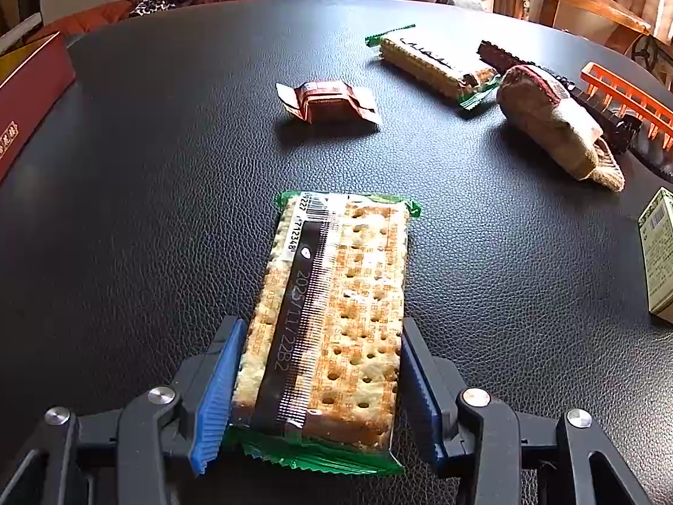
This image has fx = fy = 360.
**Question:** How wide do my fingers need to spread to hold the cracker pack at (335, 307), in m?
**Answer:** 0.047 meters.

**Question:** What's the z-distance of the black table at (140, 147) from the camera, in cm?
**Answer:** 20.4 centimeters.

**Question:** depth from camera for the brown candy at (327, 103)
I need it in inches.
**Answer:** 7.9 inches.

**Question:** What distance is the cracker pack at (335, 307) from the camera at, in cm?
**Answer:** 11.2 centimeters.

